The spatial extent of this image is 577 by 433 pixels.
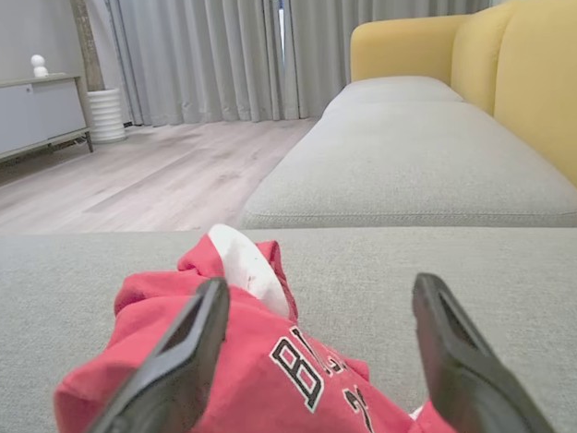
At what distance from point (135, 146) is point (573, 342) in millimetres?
3175

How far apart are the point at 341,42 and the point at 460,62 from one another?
1.52 meters

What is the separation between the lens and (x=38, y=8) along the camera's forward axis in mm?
3127

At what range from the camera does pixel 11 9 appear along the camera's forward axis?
2928 millimetres

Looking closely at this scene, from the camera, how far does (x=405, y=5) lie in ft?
11.11

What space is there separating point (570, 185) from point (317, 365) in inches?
27.12

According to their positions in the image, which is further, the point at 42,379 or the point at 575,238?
the point at 575,238

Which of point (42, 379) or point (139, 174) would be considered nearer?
point (42, 379)

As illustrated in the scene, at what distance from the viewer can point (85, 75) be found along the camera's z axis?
11.035ft

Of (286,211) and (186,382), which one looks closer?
(186,382)

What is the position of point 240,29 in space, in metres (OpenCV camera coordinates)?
(-0.368, -1.449, 3.679)

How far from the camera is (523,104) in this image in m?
1.16

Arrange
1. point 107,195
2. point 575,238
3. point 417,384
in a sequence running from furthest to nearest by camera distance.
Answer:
point 107,195
point 575,238
point 417,384

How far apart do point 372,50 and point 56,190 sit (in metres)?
1.88

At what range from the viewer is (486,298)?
326 millimetres

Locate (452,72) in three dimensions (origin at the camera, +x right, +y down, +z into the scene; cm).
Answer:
(90.4, -79.0, 251.6)

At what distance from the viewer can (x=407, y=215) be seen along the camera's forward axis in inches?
25.53

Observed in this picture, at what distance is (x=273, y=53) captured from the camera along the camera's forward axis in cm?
368.6

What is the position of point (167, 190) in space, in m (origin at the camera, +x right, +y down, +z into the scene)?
(-0.540, -0.112, 2.088)

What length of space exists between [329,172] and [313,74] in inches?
121.23

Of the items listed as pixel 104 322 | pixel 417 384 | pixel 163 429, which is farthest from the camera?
pixel 104 322

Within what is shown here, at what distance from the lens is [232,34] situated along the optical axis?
12.156 ft

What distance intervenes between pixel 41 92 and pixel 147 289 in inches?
113.91
